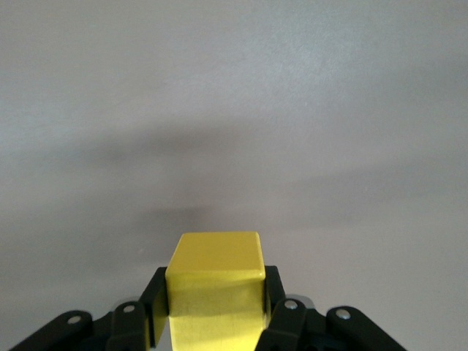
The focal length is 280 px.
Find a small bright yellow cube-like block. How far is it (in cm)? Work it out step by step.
Position in the image: (215, 273)
Endpoints: (167, 291), (263, 291)
Size in pixels = 263 − 167 = 96 px
True size ≈ 4.6 cm
Distance from the camera = focal length × true size / size in pixels = 280 × 4.6 / 96 = 13.4 cm
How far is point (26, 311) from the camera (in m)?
0.32
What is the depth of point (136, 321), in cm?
10.5
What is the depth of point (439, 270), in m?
0.31
